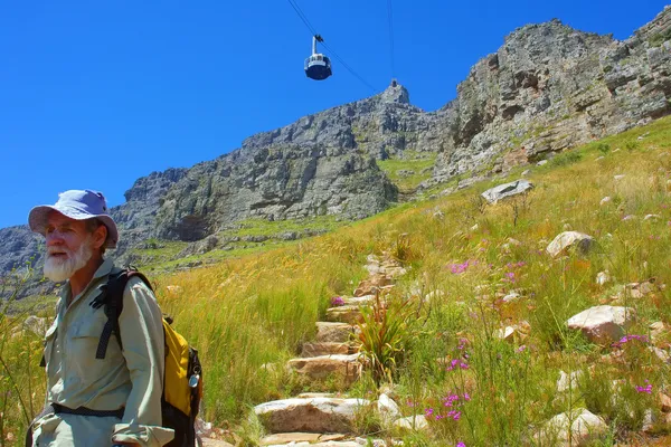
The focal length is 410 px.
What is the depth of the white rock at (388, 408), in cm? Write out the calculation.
Edge pixels: (386, 393), (386, 420)
Real size ≈ 18.4 cm
Apparent size = 420 − 393 = 27 px
Depth = focal length × real size ÷ apparent size = 410 × 18.4 ÷ 27 = 279.4 cm
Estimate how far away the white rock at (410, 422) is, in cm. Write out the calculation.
Edge pixels: (394, 425), (426, 420)
Real size ≈ 21.0 cm
Apparent size = √((426 − 394)² + (425 − 420)²) = 32 px
Depth = focal length × real size ÷ apparent size = 410 × 21.0 ÷ 32 = 269.1 cm
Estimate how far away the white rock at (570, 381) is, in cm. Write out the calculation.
Edge pixels: (556, 381), (578, 381)
Real size ≈ 13.8 cm
Apparent size = 578 − 556 = 22 px
Depth = focal length × real size ÷ apparent size = 410 × 13.8 ÷ 22 = 257.2 cm
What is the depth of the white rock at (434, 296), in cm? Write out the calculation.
Edge pixels: (424, 301), (443, 292)
Real size ≈ 24.6 cm
Apparent size = √((443 − 424)² + (301 − 292)²) = 21 px
Depth = focal length × real size ÷ apparent size = 410 × 24.6 ÷ 21 = 480.3 cm
